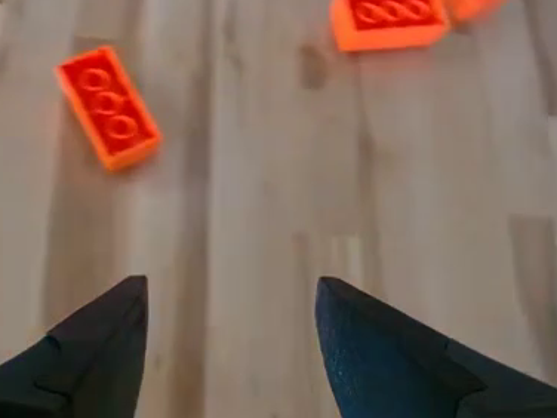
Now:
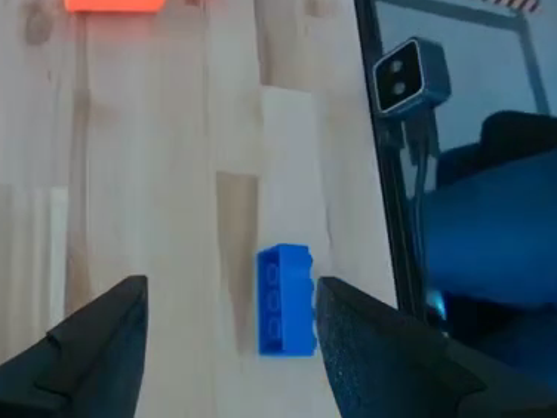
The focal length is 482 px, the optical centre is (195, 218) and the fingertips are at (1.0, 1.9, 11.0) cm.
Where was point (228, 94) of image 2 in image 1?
[512, 128]
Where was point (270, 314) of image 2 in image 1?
out of view
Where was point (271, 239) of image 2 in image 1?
out of view
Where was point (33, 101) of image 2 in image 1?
[319, 147]
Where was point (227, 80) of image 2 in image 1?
[509, 113]
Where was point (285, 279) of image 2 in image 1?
out of view
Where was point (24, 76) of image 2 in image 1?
[307, 122]
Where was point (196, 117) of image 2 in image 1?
[480, 156]
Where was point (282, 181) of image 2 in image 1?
out of view
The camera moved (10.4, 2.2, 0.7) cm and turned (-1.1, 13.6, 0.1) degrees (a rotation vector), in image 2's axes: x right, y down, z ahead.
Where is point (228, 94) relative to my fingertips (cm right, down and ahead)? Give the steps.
Match in image 1: (512, 128)
Lens distortion: small
Corrected for the turn = (512, 128) rotated by (1.1, -13.6, -0.1) degrees = (369, 129)
Disparity in x = 369 - 228 = 141 px
Pixels from centre = 369 - 195 = 174 px
Depth = (focal length * move right - pixels from centre * move ahead) / disparity = (482 * 10.4 - 174 * 0.7) / 141 = (5012.8 - 121.8) / 141 = 4891 / 141 = 34.7 cm
Right of the camera = (x - centre x) * depth / focal length = (228 - 195) * 34.7 / 482 = 2.4 cm
Down from the camera = (y - centre y) * depth / focal length = (94 - 218) * 34.7 / 482 = -8.9 cm
From the fingertips = (right, down, depth) - fingertips = (2.4, -8.9, 34.7) - (1.0, 1.9, 11.0) = (1.4, -10.8, 23.7) cm
Between the fingers? no
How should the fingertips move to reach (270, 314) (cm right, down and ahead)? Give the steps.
Match in image 1: out of view, so can't triangulate
Depth ~ 29.2 cm
Right of the camera = (x - centre x) * depth / focal length = (270 - 195) * 29.2 / 482 = 4.5 cm
Down from the camera = (y - centre y) * depth / focal length = (314 - 218) * 29.2 / 482 = 5.8 cm
From the fingertips = (right, down, depth) - fingertips = (4.5, 5.8, 29.2) - (1.0, 1.9, 11.0) = (3.5, 3.9, 18.2) cm
Between the fingers? no
